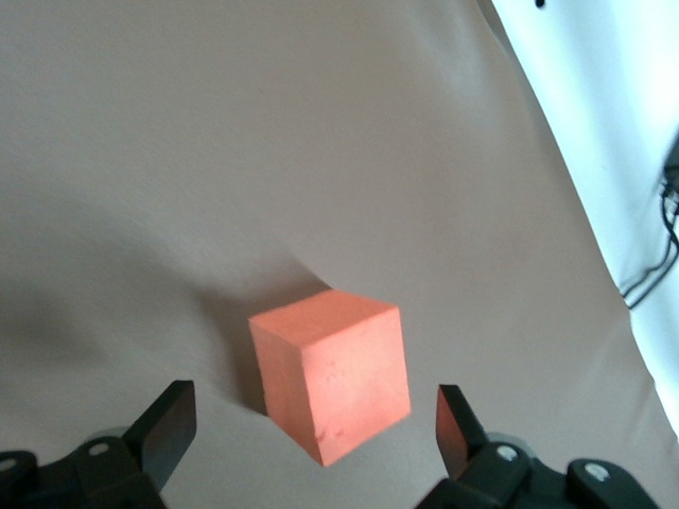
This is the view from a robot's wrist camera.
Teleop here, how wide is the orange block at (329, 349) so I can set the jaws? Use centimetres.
8 cm
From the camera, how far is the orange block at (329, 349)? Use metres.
0.18 m
